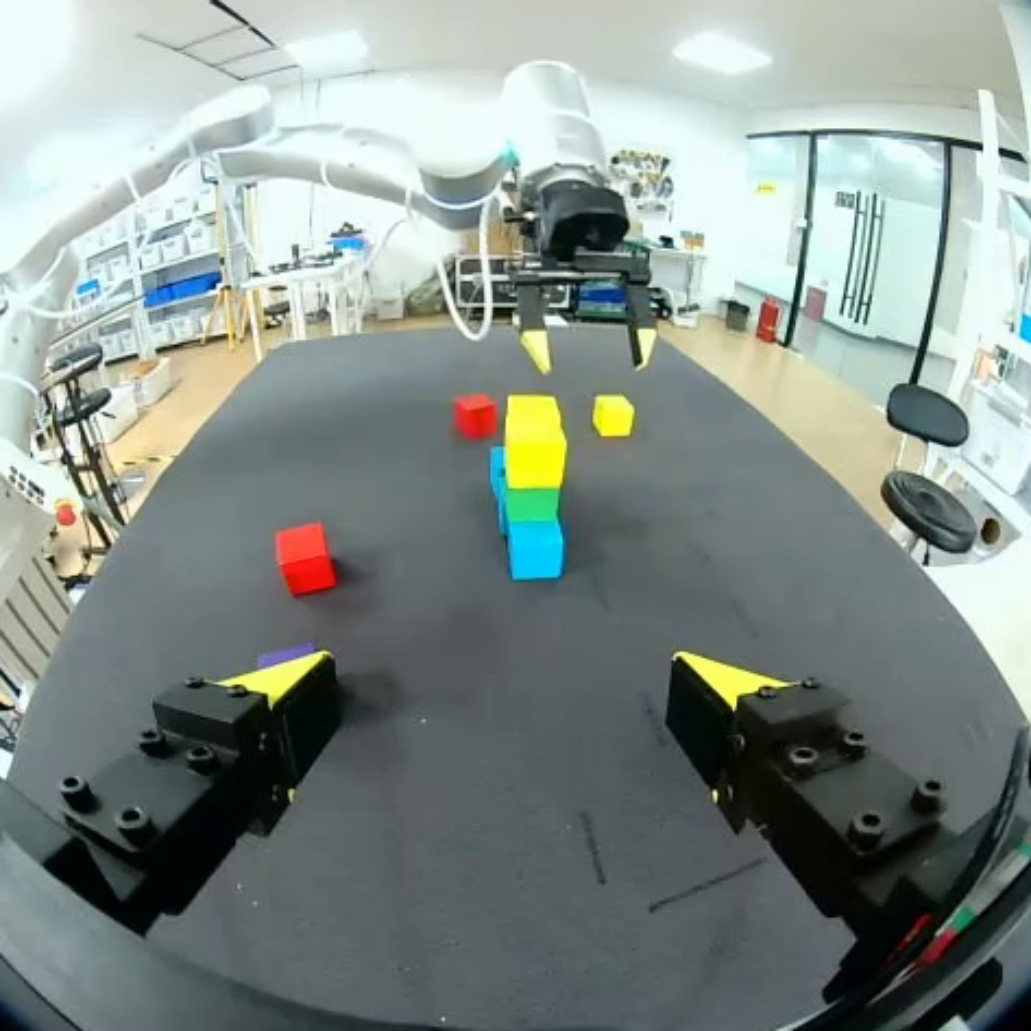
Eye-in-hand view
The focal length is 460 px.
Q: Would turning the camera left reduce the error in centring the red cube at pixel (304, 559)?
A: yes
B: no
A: A
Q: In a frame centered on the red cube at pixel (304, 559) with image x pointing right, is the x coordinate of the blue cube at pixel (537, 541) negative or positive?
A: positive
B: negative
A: A
